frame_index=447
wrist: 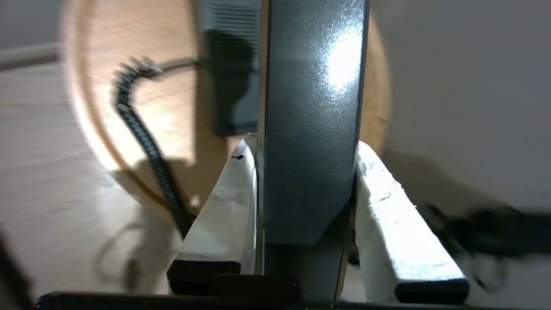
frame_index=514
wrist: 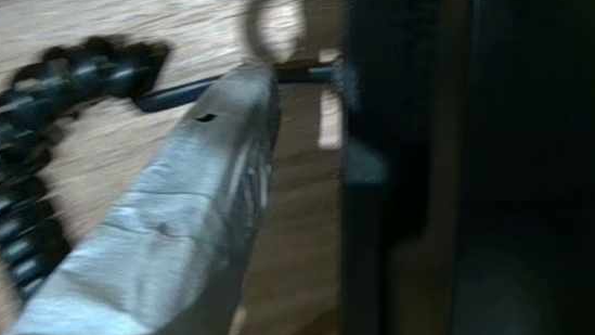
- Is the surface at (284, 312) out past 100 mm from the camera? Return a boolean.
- true
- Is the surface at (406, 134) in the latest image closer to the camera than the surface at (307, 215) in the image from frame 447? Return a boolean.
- false
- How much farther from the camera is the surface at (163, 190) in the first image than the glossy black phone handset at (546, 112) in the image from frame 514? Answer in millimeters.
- 175 mm
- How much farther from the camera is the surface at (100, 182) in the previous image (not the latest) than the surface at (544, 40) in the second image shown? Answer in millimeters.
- 196 mm
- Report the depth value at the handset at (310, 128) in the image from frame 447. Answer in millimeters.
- ~121 mm
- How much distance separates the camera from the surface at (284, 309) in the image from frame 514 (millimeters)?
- ~214 mm
